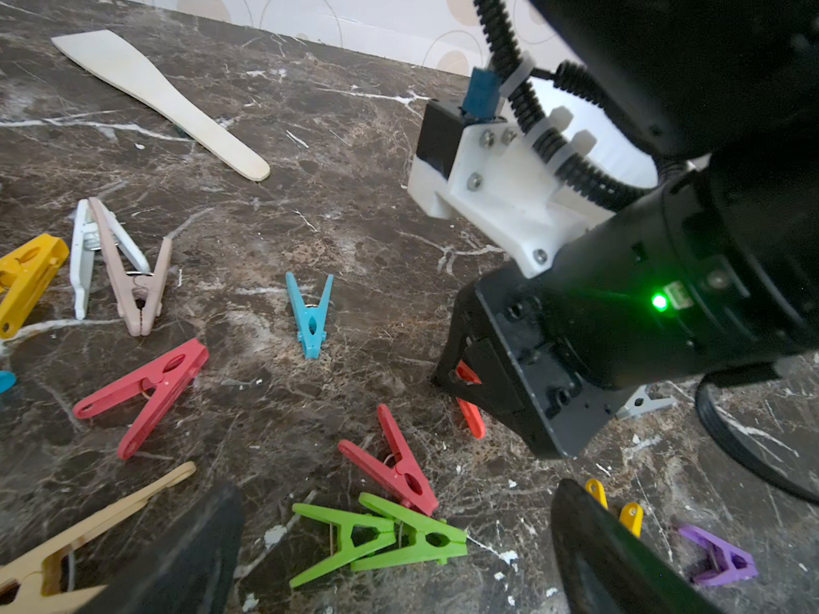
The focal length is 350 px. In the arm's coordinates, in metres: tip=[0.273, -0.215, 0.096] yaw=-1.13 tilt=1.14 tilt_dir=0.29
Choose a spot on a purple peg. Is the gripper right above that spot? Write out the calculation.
Purple peg: at (718, 555)
Where the gripper would land: (341, 531)
Offset right in the picture ≈ 0.231 m
Offset up in the picture ≈ -0.006 m
Picture right, in the arm's axes = (cos(yaw), sin(yaw)) = (cos(-1.13), sin(-1.13)) = (0.427, -0.904)
Picture up, in the arm's axes = (-sin(yaw), cos(yaw)) = (0.904, 0.427)
Move = offset right × picture right + offset up × picture up = 0.231 × (0.427, -0.904) + (-0.006) × (0.904, 0.427) = (0.093, -0.211) m
Target = tip + move = (0.273, -0.215) + (0.093, -0.211) = (0.366, -0.426) m
Length of the move = √(0.093² + (-0.211)²) = 0.231 m
Lined up (within 0.02 m)? 0.231 ≥ 0.02, so no
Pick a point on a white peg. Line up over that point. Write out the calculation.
White peg: at (80, 255)
Where the gripper would land: (341, 531)
Offset right in the picture ≈ -0.153 m
Offset up in the picture ≈ 0.114 m
Picture right, in the arm's axes = (cos(yaw), sin(yaw)) = (cos(-1.13), sin(-1.13)) = (0.427, -0.904)
Picture up, in the arm's axes = (-sin(yaw), cos(yaw)) = (0.904, 0.427)
Move = offset right × picture right + offset up × picture up = -0.153 × (0.427, -0.904) + 0.114 × (0.904, 0.427) = (0.038, 0.187) m
Target = tip + move = (0.273, -0.215) + (0.038, 0.187) = (0.311, -0.028) m
Length of the move = √(0.038² + 0.187²) = 0.191 m
Lined up before the move (within 0.02 m)? 0.191 ≥ 0.02, so no
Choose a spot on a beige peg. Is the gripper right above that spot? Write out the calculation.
Beige peg: at (136, 277)
Where the gripper would land: (341, 531)
Offset right in the picture ≈ -0.121 m
Offset up in the picture ≈ 0.105 m
Picture right, in the arm's axes = (cos(yaw), sin(yaw)) = (cos(-1.13), sin(-1.13)) = (0.427, -0.904)
Picture up, in the arm's axes = (-sin(yaw), cos(yaw)) = (0.904, 0.427)
Move = offset right × picture right + offset up × picture up = -0.121 × (0.427, -0.904) + 0.105 × (0.904, 0.427) = (0.043, 0.154) m
Target = tip + move = (0.273, -0.215) + (0.043, 0.154) = (0.316, -0.061) m
Length of the move = √(0.043² + 0.154²) = 0.160 m
Lined up (within 0.02 m)? 0.160 ≥ 0.02, so no
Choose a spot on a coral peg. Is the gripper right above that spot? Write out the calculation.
Coral peg: at (171, 380)
Where the gripper would land: (341, 531)
Offset right in the picture ≈ -0.089 m
Offset up in the picture ≈ 0.056 m
Picture right, in the arm's axes = (cos(yaw), sin(yaw)) = (cos(-1.13), sin(-1.13)) = (0.427, -0.904)
Picture up, in the arm's axes = (-sin(yaw), cos(yaw)) = (0.904, 0.427)
Move = offset right × picture right + offset up × picture up = -0.089 × (0.427, -0.904) + 0.056 × (0.904, 0.427) = (0.013, 0.104) m
Target = tip + move = (0.273, -0.215) + (0.013, 0.104) = (0.286, -0.111) m
Length of the move = √(0.013² + 0.104²) = 0.105 m
Lined up (within 0.02 m)? 0.105 ≥ 0.02, so no
